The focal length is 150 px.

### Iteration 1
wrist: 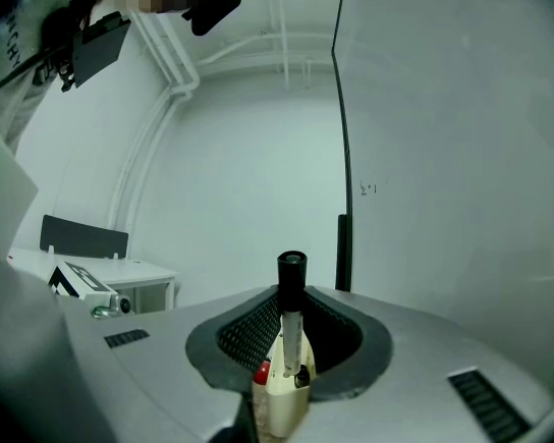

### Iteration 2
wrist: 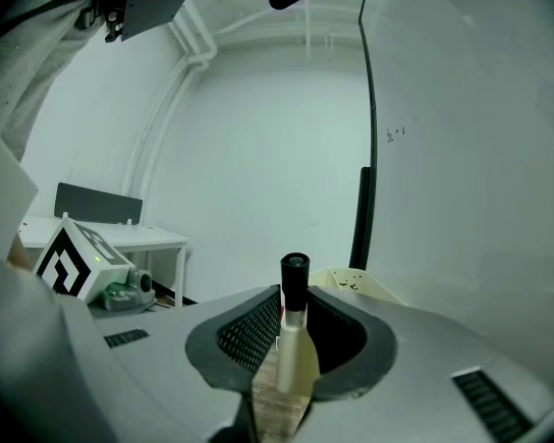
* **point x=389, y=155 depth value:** 17 centimeters
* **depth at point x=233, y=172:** 147 centimeters
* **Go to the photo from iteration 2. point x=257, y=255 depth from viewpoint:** 141 centimeters
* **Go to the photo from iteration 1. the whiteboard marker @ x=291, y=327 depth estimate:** 11 centimeters
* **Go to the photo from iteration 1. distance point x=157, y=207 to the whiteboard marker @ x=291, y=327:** 210 centimeters
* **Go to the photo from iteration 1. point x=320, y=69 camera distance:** 165 centimeters
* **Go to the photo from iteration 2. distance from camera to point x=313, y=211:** 132 centimeters
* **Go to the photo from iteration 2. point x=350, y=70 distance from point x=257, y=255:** 240 centimeters
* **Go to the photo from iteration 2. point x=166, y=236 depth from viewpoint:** 133 centimeters
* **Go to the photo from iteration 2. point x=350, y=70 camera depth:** 126 centimeters
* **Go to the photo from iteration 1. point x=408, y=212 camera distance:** 11 centimeters
